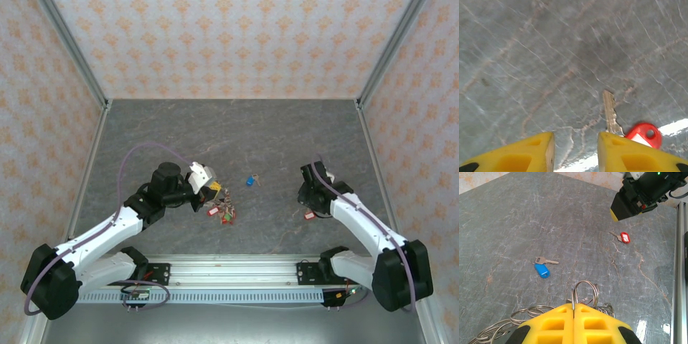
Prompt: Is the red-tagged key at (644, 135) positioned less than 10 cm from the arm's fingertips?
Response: Yes

